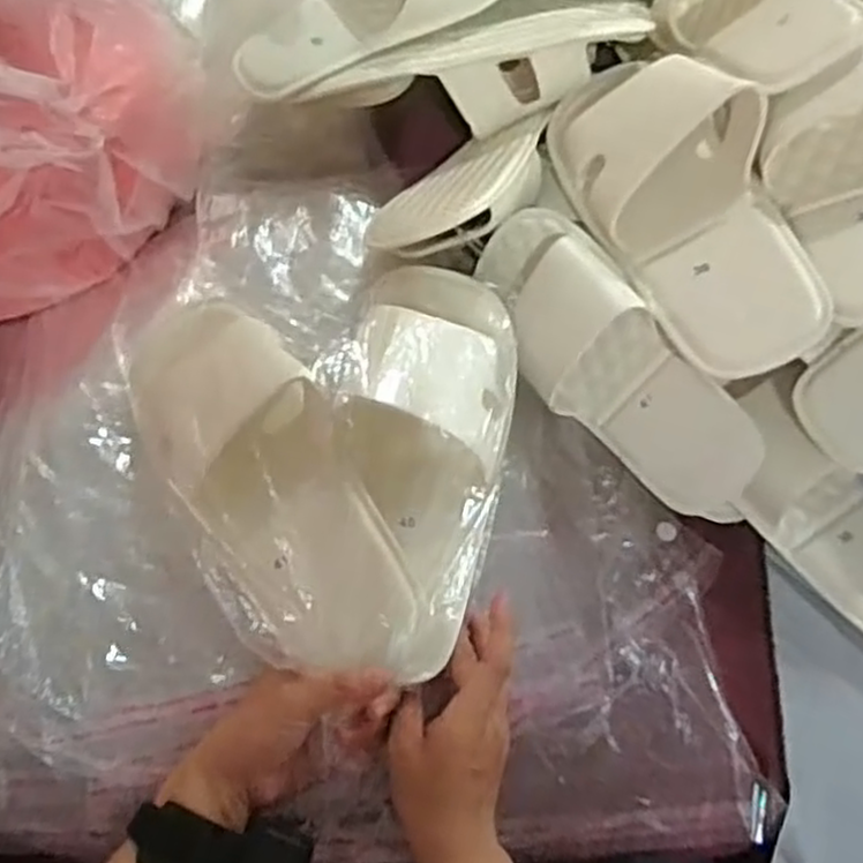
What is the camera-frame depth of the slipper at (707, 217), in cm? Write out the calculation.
Opposite edges: (636, 62), (738, 379)
Real size across the view ≈ 22.6 cm
Apparent size = √((738 − 636)² + (379 − 62)²) = 333 px
Focal length ≈ 840 px
Distance from the camera = focal length × real size ÷ apparent size = 840 × 22.6 ÷ 333 = 57.0 cm
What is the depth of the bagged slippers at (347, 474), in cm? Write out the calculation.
Opposite edges: (403, 268), (403, 684)
Real size across the view ≈ 25.5 cm
Apparent size = 684 − 268 = 416 px
Distance from the camera = focal length × real size ÷ apparent size = 840 × 25.5 ÷ 416 = 51.5 cm
